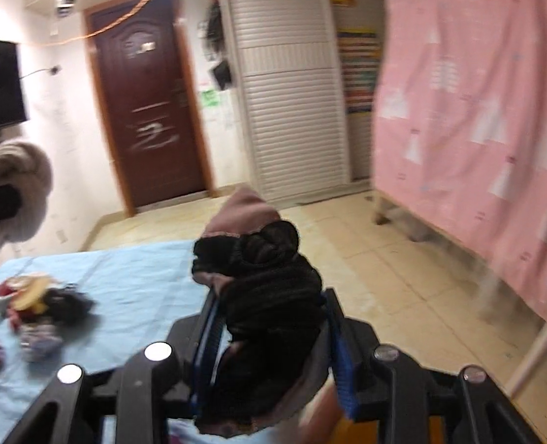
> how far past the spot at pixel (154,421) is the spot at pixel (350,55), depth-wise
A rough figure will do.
Just about 2.0 m.
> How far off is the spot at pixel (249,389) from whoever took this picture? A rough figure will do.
Roughly 0.1 m.
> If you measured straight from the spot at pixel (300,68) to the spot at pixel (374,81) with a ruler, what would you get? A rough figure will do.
About 0.6 m, straight-line.
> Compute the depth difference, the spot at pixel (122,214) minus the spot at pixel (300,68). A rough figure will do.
Depth difference is 0.7 m.
